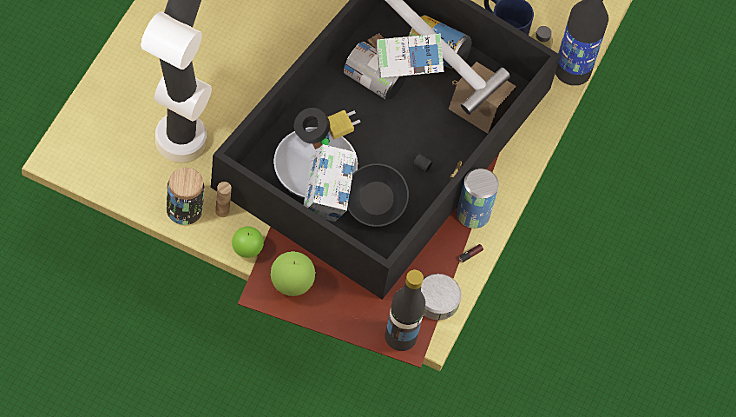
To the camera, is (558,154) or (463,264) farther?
(558,154)

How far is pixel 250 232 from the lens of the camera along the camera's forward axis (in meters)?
4.26

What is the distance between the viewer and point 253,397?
4907mm

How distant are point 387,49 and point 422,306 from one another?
55.2cm

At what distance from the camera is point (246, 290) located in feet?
13.98

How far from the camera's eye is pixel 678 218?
17.194 feet

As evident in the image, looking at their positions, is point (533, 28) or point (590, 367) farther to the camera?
point (590, 367)

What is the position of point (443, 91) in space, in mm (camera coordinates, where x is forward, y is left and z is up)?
(4526, -149, 232)

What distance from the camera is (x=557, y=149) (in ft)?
17.40

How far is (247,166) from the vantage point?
14.418ft

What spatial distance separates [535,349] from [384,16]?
0.89 metres

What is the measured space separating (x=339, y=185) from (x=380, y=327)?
0.28 meters

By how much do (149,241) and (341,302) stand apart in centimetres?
92.5

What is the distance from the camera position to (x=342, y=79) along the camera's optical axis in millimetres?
4517

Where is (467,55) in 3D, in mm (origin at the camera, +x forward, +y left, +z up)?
(4537, -198, 305)

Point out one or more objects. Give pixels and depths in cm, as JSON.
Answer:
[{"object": "charger", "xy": [341, 123], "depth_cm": 438.2}]

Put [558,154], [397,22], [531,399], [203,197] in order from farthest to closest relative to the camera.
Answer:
[558,154]
[531,399]
[397,22]
[203,197]

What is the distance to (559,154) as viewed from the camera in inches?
208.58
